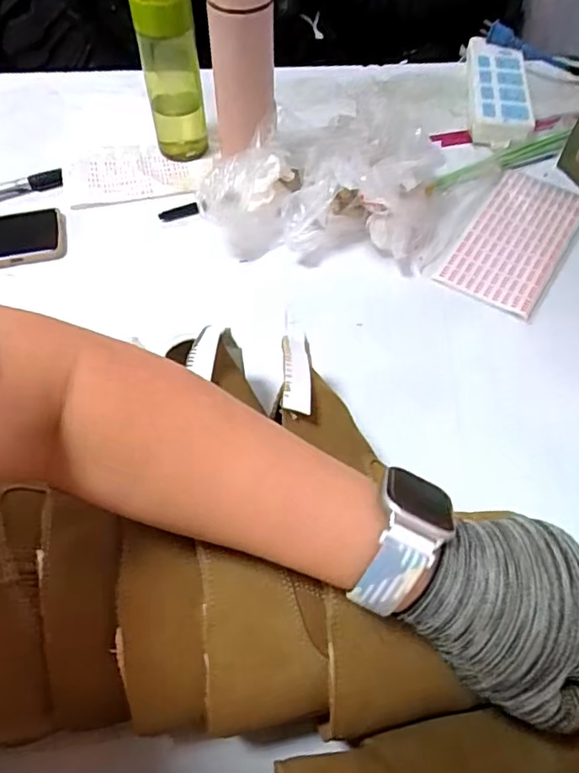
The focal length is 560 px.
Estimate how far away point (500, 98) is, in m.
0.786
